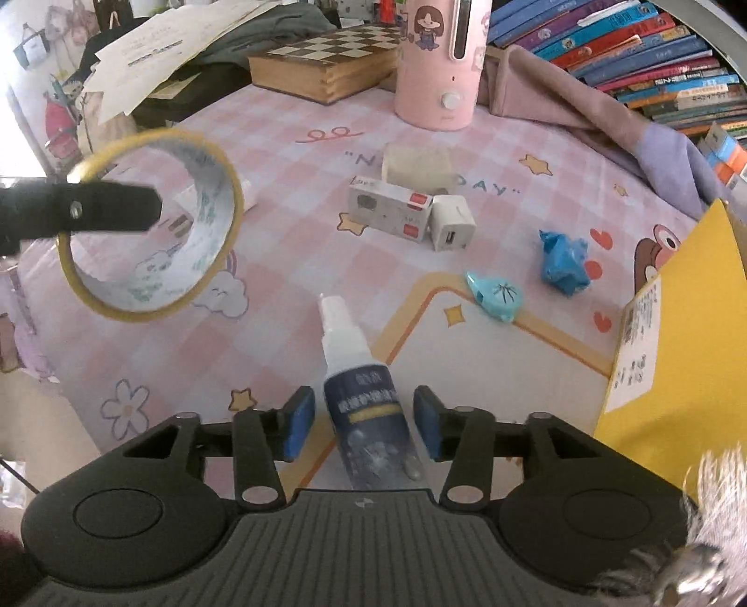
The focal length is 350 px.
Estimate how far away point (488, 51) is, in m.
0.391
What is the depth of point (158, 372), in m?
0.182
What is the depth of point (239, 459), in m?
0.068
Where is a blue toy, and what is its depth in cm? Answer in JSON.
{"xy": [499, 296], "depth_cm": 19.8}
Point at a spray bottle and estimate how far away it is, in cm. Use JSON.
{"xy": [374, 441], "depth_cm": 11.6}
